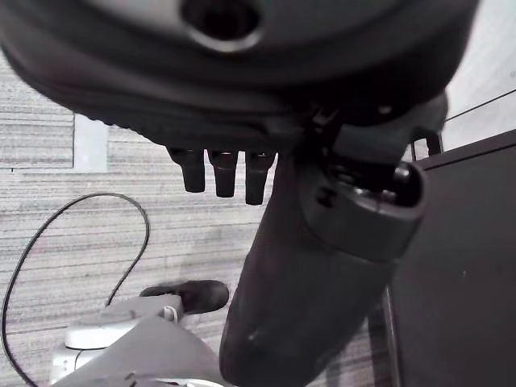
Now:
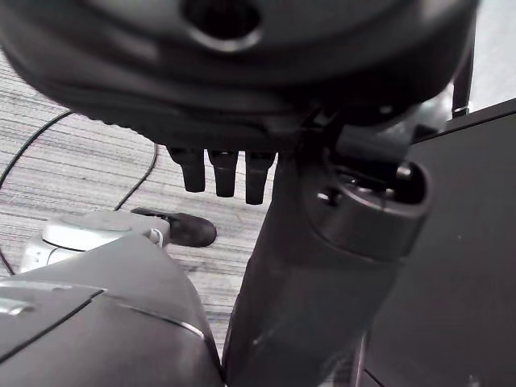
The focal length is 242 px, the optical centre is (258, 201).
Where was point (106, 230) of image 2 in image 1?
moved
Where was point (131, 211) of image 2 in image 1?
moved
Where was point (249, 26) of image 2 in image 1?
on the gripper
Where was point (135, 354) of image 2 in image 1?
out of view
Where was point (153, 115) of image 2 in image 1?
on the gripper
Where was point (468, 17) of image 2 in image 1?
on the gripper
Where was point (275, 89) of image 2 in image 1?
on the gripper
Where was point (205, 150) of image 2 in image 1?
on the gripper
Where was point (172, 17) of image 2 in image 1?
on the gripper
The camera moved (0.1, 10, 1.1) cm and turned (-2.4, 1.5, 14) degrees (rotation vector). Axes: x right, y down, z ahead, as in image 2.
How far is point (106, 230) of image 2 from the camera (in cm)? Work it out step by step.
Match in image 1: it moved, so can't triangulate
Depth ≈ 6.3 cm
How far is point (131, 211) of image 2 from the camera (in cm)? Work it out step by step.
Match in image 1: it moved, so can't triangulate
Depth ≈ 6.1 cm
